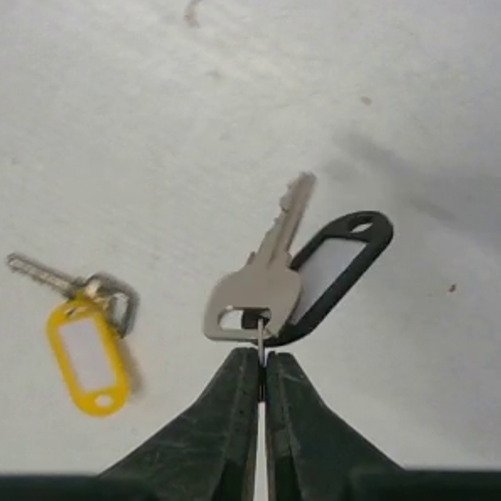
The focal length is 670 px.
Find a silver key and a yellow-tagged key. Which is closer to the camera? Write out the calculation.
Silver key: pixel (265, 285), depth ~ 15.6 cm
Yellow-tagged key: pixel (78, 328), depth ~ 24.6 cm
Comparison: 15.6 < 24.6
Answer: silver key
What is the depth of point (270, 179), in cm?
20.5
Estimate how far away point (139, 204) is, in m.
0.22
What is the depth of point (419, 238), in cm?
20.1
